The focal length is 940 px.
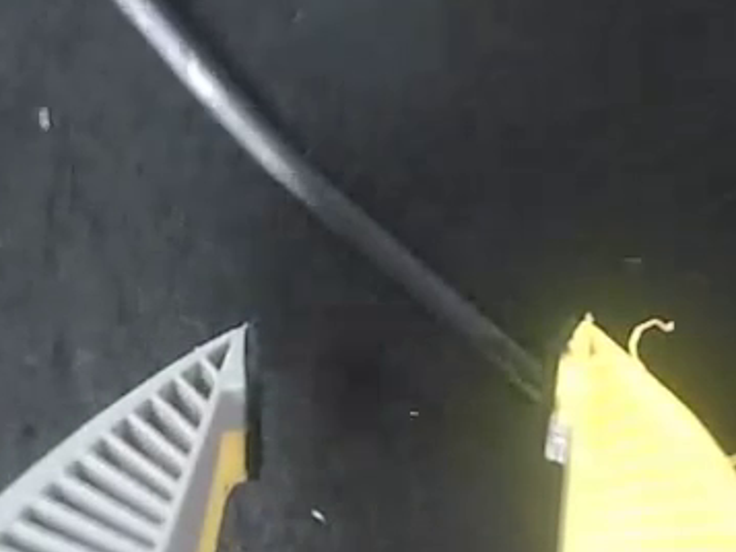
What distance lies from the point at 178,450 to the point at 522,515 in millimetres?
61

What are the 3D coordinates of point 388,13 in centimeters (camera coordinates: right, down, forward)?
(0.3, -3.9, 13.9)

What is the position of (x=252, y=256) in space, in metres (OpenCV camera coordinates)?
(-0.017, -0.003, 0.140)

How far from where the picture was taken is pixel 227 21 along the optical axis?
0.14 meters

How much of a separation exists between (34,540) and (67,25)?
0.08 m

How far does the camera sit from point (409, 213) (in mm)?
141

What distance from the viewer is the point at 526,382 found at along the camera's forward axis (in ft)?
0.47

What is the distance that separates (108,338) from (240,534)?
3.5 cm

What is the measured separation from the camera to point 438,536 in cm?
14.4

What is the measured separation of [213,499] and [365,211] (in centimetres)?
5.2

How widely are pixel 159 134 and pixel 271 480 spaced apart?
5.5 cm

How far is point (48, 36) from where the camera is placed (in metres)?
0.14

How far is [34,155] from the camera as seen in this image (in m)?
0.14

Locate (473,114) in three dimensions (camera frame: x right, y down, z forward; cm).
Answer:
(1.6, -2.4, 14.0)

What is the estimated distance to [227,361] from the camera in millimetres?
117

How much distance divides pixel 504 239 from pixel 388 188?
0.063 ft

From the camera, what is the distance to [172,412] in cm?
10.9

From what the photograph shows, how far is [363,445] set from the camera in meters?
0.14
